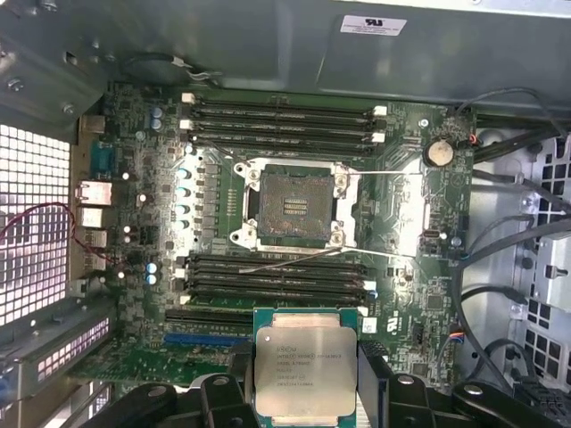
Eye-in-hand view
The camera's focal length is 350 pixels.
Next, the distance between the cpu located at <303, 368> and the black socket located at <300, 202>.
16.2 centimeters
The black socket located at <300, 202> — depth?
28.9 centimeters
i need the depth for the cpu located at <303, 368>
14.5 centimeters
